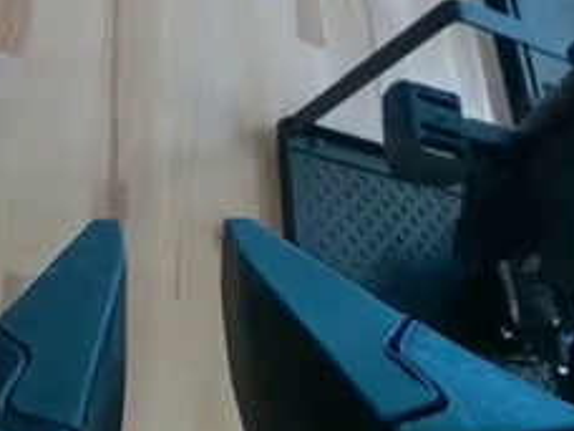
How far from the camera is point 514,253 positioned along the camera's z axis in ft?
1.56

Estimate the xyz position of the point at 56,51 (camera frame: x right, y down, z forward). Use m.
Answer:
(-0.135, -0.096, 0.464)

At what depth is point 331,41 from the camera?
60.8 centimetres

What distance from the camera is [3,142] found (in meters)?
0.42

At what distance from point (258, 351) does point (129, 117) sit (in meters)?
0.40

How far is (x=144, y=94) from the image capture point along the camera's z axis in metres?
0.49

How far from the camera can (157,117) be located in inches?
19.31

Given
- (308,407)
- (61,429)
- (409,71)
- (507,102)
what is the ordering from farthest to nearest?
(507,102) > (409,71) > (308,407) > (61,429)

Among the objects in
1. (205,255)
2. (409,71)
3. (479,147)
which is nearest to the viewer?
(479,147)

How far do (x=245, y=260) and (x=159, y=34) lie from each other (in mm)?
444

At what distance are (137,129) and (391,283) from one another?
0.19 meters

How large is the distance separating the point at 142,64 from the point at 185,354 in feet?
0.58

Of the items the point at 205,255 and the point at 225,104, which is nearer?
the point at 205,255

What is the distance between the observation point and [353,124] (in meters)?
0.59

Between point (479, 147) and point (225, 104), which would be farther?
point (225, 104)

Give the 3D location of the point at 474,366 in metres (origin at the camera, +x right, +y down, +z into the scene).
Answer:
(0.015, 0.012, 0.074)

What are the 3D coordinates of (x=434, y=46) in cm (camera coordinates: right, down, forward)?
(11.4, -13.6, 68.0)

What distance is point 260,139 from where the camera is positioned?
1.751ft

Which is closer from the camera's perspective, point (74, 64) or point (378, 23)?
point (74, 64)

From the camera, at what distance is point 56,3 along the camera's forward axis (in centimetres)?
47.6

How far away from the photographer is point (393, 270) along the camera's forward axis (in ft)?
1.82

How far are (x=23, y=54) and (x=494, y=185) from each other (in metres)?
0.26

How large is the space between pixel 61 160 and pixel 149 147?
0.192ft
